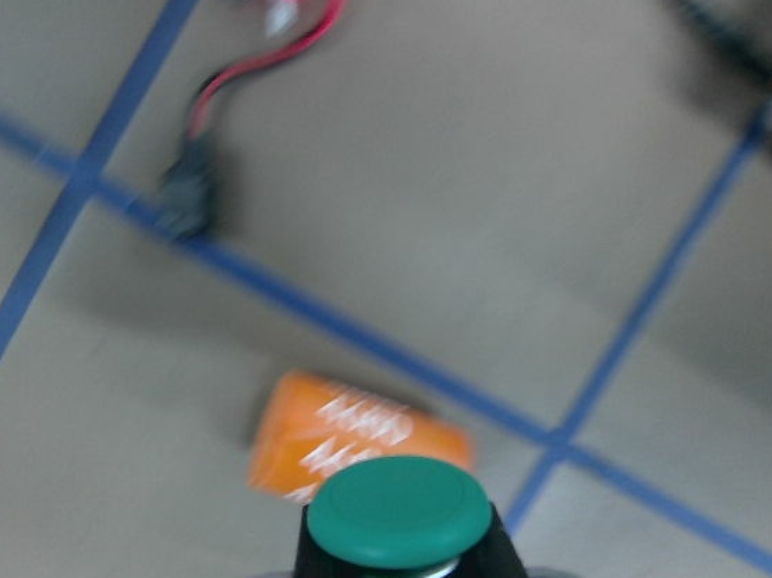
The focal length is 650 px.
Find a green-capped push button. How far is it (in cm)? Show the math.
Position in the image: (390, 513)
Endpoints: (308, 512), (491, 512)
Apparent size = 491 - 308 = 183 px
True size ≈ 3.8 cm
Depth = focal length * true size / apparent size = 650 * 3.8 / 183 = 13.5 cm
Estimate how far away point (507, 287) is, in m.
0.29
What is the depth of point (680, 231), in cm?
29.2
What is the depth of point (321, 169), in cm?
26.8
